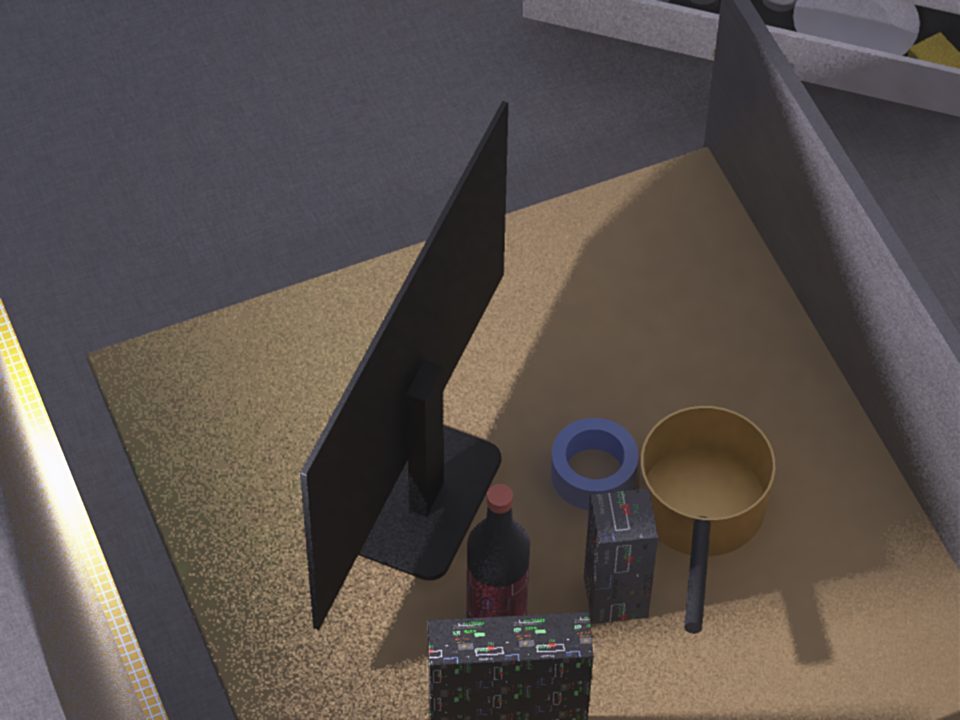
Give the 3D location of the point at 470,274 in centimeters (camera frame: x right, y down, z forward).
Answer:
(-1.2, -10.6, 346.7)

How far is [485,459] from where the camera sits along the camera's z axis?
142.64 inches

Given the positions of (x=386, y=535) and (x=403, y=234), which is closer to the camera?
(x=386, y=535)

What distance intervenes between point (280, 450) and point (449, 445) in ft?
0.724

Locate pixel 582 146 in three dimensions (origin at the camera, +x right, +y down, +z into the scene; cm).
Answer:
(18.3, -38.1, 498.4)

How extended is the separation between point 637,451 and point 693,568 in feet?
0.731

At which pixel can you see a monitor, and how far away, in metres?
(393, 405), 3.321 metres

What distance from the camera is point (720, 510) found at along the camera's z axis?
359.0 cm

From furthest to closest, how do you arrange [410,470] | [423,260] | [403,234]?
[403,234] > [410,470] > [423,260]

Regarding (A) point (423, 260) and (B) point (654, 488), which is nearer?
(A) point (423, 260)

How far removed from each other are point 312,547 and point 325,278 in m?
0.689

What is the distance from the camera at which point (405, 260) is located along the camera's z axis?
3813 mm

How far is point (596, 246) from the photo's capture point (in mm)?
3829

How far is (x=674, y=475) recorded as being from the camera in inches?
142.47

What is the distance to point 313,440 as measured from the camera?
364.9 centimetres

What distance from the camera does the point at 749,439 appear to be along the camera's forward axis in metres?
3.583

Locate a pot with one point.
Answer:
(706, 488)

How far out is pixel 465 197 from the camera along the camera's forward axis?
3.311m

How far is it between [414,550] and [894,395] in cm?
64.3
